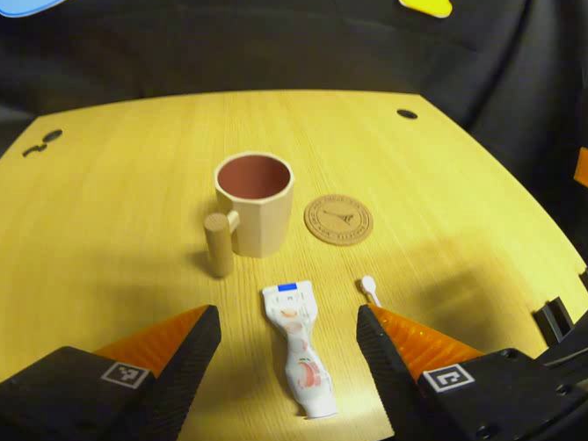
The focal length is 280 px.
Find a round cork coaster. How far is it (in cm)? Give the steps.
Pixel: (338, 218)
Edges: (304, 219), (372, 219)
Apparent size = 372 - 304 = 68 px
Physical size ≈ 9.1 cm
Depth = focal length · physical size / apparent size = 280 · 9.1 / 68 = 37.5 cm
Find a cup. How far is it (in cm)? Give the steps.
Pixel: (248, 225)
Edges: (218, 209), (287, 222)
Apparent size = √((287 - 218)² + (222 - 209)²) = 70 px
Physical size ≈ 7.0 cm
Depth = focal length · physical size / apparent size = 280 · 7.0 / 70 = 28.0 cm
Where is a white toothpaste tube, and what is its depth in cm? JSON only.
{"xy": [291, 304], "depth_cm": 25.3}
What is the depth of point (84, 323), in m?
0.207
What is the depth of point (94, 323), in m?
0.211
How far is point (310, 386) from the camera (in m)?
0.177
